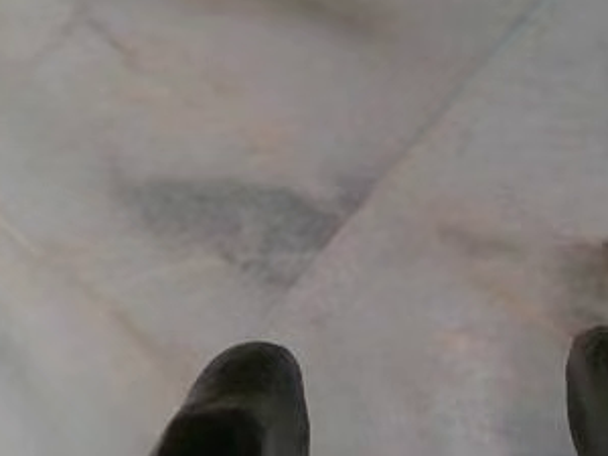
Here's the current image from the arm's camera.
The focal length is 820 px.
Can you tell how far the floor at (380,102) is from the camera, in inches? 28.0
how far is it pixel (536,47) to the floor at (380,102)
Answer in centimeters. 14.2
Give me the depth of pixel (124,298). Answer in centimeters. 69.8
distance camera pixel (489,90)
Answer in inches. 27.6
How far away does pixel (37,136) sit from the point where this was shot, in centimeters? 75.2
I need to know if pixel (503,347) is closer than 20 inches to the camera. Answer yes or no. No.
